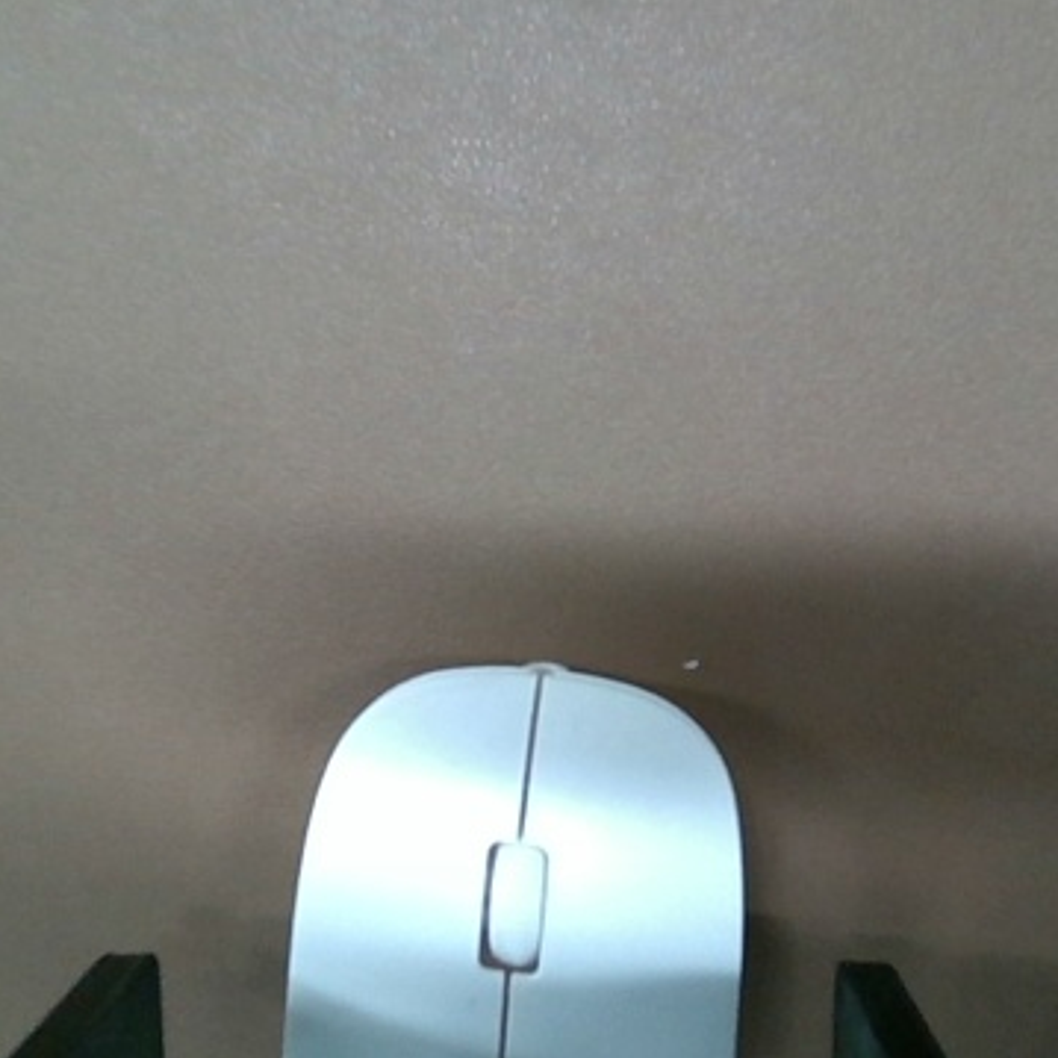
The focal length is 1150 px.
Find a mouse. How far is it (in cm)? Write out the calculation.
Position in the image: (520, 932)
Edge pixels: (290, 956), (741, 956)
Size in the image = 741 - 290 = 451 px
Real size ≈ 5.8 cm
Depth = focal length · real size / size in the image = 1150 · 5.8 / 451 = 14.8 cm
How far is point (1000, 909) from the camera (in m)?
0.16
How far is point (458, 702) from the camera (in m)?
0.15
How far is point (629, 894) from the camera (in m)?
0.14
